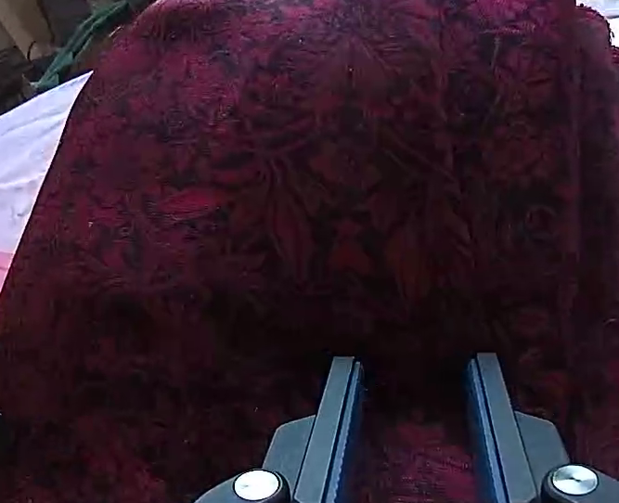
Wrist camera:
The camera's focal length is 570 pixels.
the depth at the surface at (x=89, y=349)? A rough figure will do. Maybe 15 centimeters.
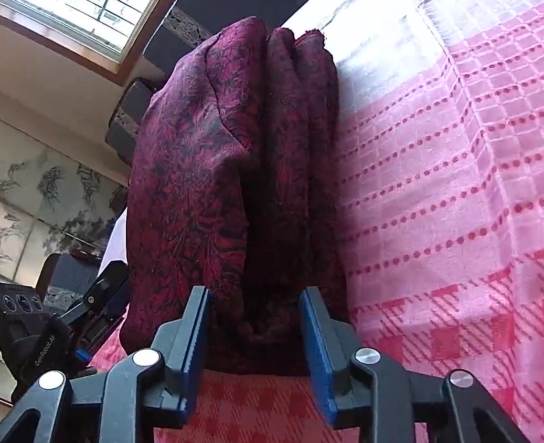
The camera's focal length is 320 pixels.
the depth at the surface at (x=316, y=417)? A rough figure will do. Maybe 13 centimeters.
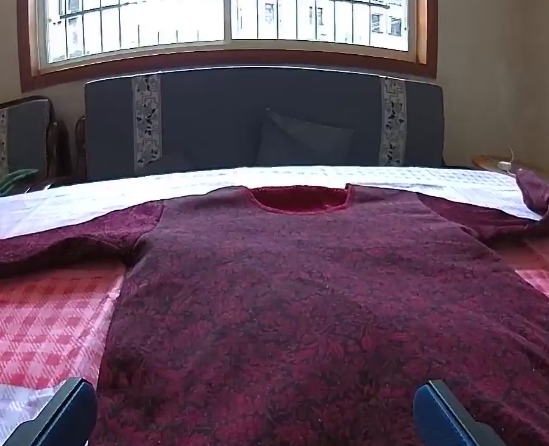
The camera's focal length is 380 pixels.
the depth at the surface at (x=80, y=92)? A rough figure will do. Maybe 150 centimeters.
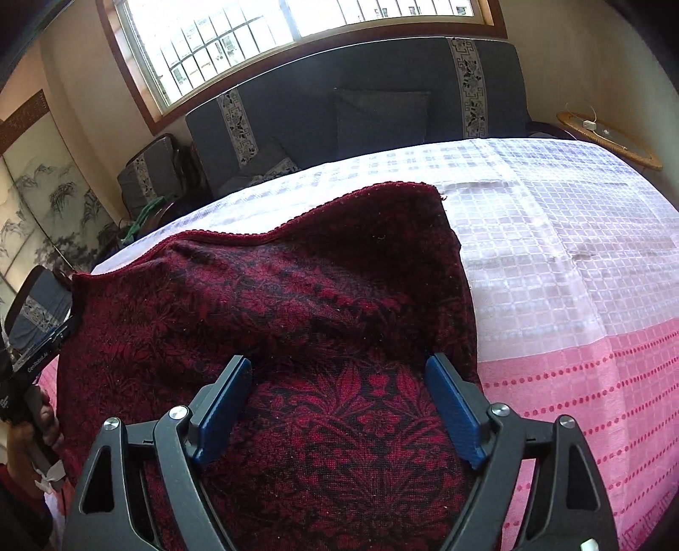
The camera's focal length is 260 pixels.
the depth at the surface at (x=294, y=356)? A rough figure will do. Maybe 11 centimeters.
